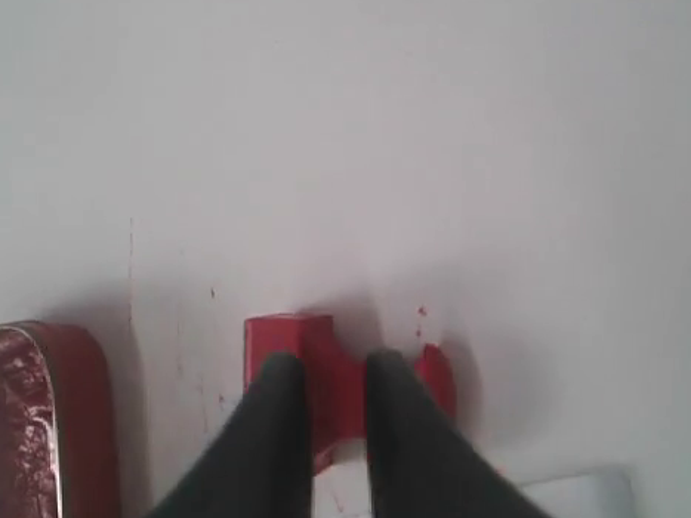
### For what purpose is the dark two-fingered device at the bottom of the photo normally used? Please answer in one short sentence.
It is normally used to grasp and hold objects.

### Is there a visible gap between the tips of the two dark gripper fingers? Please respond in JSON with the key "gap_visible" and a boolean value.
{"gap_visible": true}

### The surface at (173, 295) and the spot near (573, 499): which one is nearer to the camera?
Looks like the spot near (573, 499).

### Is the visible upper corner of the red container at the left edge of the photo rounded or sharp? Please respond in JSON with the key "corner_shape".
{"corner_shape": "rounded"}

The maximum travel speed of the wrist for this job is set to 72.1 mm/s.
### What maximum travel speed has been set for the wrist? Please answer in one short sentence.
The maximum travel speed of the wrist is set to 72.1 mm/s.

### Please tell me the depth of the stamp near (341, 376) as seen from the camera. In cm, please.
19.0 centimeters.

